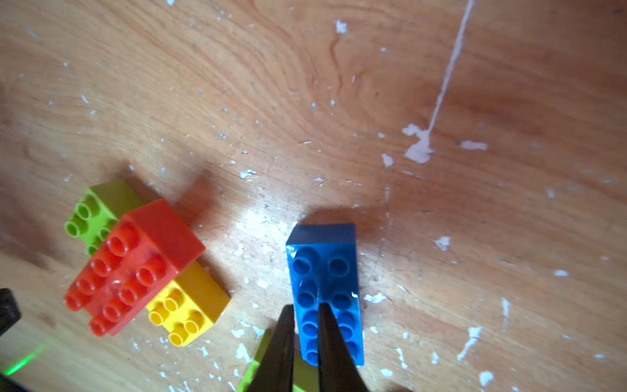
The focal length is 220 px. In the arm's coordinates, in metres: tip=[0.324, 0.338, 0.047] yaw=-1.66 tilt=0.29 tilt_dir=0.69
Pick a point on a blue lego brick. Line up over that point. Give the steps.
Blue lego brick: pixel (324, 271)
Spot straight below the gripper: (312, 302)
Offset right in the image ~ 0.005 m
Offset up in the image ~ 0.016 m
Image right, in the arm's axes = (cos(yaw), sin(yaw)) = (cos(-1.66), sin(-1.66)) = (-0.089, -0.996)
Image up, in the arm's axes = (-sin(yaw), cos(yaw)) = (0.996, -0.089)
Move = offset right * image right + offset up * image up = 0.005 * (-0.089, -0.996) + 0.016 * (0.996, -0.089) = (0.015, -0.006) m
Goal = tip + move = (0.324, 0.338) + (0.015, -0.006) = (0.339, 0.332) m
Length of the move = sqrt(0.015**2 + (-0.006)**2) = 0.016 m
Already lined up (within 0.02 m)? 0.016 < 0.02, so yes
